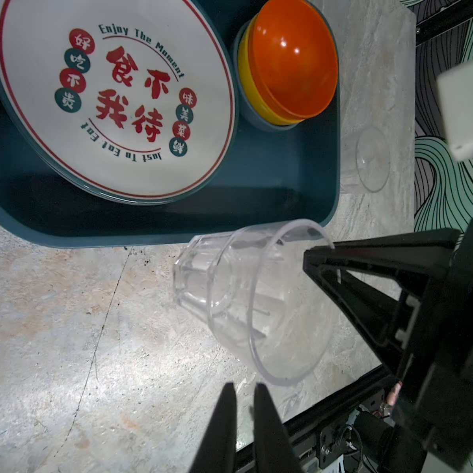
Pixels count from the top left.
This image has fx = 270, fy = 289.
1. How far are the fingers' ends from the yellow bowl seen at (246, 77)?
I estimate 27.9 centimetres.
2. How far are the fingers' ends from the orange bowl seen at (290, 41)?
I estimate 33.4 centimetres.
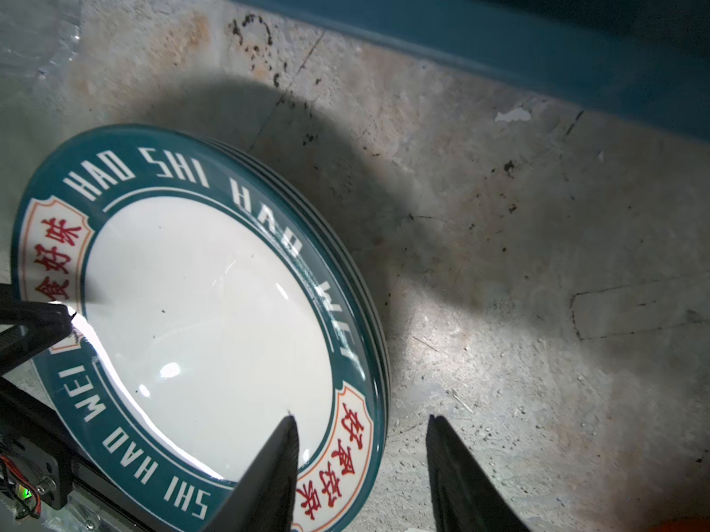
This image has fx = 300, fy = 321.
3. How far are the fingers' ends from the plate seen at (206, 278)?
I estimate 9.8 centimetres.
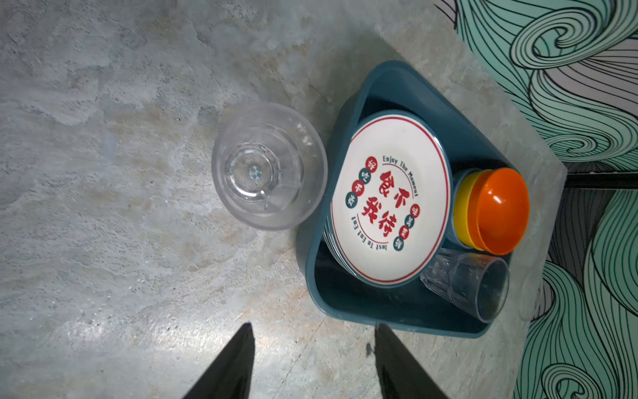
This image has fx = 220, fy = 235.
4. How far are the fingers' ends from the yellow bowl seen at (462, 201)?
I estimate 30.3 centimetres.
